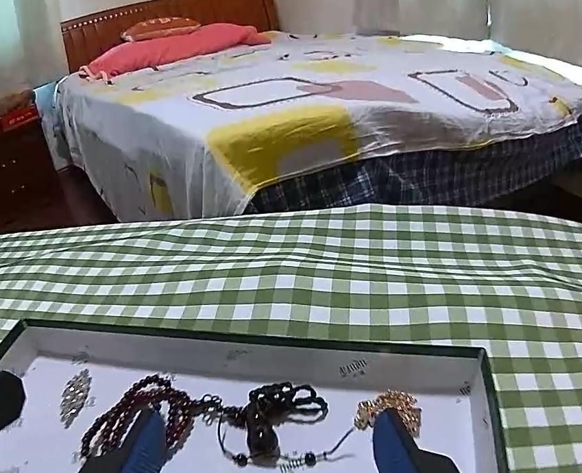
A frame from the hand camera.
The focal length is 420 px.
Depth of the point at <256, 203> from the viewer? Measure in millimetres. approx. 530 mm
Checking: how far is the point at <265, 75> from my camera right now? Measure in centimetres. approx. 91.7 cm
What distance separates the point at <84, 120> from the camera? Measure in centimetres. approx. 128.4 cm
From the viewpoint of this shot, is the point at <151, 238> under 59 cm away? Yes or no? yes
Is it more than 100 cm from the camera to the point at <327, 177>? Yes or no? no
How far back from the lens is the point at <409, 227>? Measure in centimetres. approx. 43.9 cm
